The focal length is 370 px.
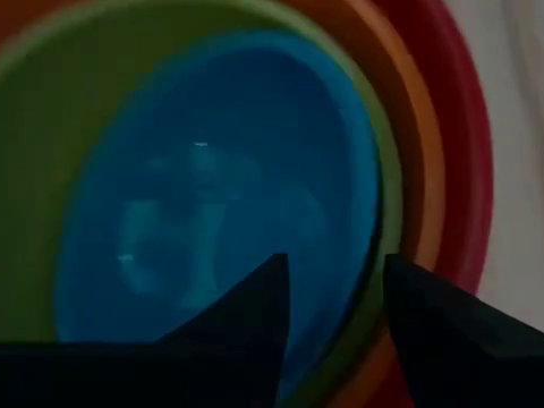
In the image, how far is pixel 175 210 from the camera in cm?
19.4

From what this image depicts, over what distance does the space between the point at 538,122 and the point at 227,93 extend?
0.19 metres

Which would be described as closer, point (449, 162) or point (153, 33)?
point (449, 162)

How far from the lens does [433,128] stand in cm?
12.0

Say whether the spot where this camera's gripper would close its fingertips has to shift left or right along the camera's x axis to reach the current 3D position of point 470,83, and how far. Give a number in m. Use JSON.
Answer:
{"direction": "right", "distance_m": 0.045}

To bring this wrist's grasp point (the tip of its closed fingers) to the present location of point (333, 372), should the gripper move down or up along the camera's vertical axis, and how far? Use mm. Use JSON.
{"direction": "down", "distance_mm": 31}

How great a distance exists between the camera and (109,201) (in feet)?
0.63

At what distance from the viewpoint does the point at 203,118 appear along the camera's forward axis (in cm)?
18.1

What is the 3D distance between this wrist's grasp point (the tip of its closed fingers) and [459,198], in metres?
0.04

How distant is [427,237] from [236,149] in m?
0.10

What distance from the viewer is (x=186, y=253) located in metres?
0.19

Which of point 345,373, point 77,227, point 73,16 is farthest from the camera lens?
point 77,227

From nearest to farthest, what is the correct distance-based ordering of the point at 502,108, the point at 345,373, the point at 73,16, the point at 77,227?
1. the point at 345,373
2. the point at 73,16
3. the point at 77,227
4. the point at 502,108

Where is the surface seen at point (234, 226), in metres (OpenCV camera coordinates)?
(-0.019, 0.011, 0.187)

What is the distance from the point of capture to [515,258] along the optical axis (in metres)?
0.20

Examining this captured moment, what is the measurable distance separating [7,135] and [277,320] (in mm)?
164

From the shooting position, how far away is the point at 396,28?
13.4cm

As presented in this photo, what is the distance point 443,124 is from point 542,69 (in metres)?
0.17

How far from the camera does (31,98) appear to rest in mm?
175

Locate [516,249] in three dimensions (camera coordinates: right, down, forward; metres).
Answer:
(0.140, 0.026, 0.199)

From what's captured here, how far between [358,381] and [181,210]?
0.12m

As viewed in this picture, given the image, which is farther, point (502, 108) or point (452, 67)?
point (502, 108)

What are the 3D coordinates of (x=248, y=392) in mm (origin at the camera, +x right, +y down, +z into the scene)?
(-4, 31, 61)

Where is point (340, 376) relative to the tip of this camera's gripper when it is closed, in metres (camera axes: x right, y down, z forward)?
(0.002, 0.033, 0.000)

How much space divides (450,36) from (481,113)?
0.03 meters

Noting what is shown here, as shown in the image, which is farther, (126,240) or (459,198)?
(126,240)

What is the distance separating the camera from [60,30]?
0.532 feet
